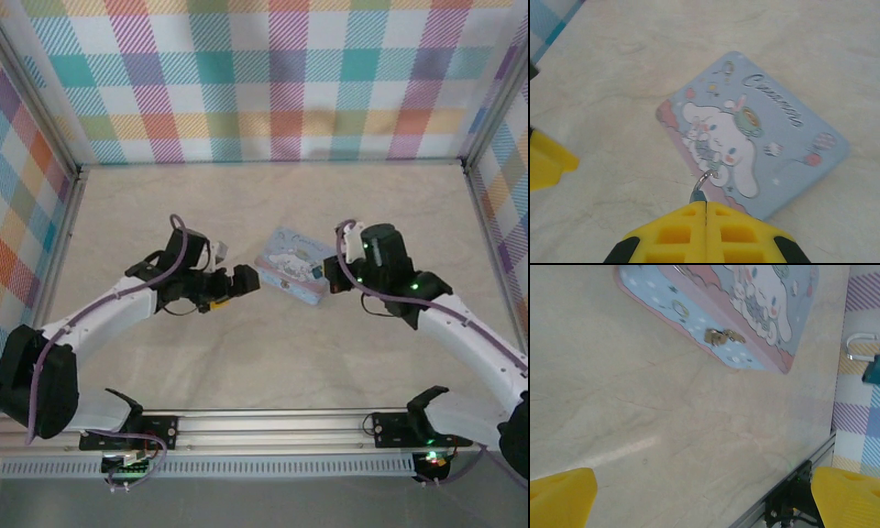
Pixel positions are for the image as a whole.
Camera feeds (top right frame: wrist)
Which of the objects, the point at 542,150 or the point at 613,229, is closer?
the point at 542,150

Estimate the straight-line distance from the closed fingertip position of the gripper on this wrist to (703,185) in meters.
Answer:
0.119

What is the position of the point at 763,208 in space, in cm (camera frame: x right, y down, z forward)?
(5.2, 6.5, 18.5)

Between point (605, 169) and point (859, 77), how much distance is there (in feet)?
1.292

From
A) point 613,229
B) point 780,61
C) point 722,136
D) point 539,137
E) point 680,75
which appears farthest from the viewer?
point 680,75

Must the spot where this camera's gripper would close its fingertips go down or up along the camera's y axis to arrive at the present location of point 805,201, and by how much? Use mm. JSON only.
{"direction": "down", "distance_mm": 44}

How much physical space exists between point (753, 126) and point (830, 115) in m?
0.124

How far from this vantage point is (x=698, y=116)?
24.4 centimetres

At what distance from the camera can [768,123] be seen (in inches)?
8.39

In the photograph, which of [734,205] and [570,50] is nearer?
[734,205]

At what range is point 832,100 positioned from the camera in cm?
27.8

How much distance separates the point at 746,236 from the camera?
7.2 centimetres

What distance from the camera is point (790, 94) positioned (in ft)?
0.714

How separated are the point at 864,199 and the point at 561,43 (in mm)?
709

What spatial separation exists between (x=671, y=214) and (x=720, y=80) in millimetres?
198

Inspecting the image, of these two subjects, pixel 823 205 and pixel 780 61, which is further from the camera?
pixel 780 61

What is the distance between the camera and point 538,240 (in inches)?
13.27

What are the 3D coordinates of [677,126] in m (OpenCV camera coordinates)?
(-0.028, -0.007, 0.248)

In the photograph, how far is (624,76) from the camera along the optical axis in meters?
0.428

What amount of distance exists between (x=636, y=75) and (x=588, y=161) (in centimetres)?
18.1

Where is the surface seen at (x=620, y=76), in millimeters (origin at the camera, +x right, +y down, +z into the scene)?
(-165, -113, 432)

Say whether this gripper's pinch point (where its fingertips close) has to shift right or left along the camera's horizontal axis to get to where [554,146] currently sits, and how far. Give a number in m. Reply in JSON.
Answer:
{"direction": "left", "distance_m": 0.176}

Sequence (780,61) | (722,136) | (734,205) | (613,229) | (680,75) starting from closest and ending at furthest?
1. (734,205)
2. (722,136)
3. (613,229)
4. (780,61)
5. (680,75)

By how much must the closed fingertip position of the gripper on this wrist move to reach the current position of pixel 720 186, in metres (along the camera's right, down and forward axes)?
(0.016, 0.016, 0.112)

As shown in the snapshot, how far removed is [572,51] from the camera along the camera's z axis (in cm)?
53.2

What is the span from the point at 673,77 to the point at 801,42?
0.217 m

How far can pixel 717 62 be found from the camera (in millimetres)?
264
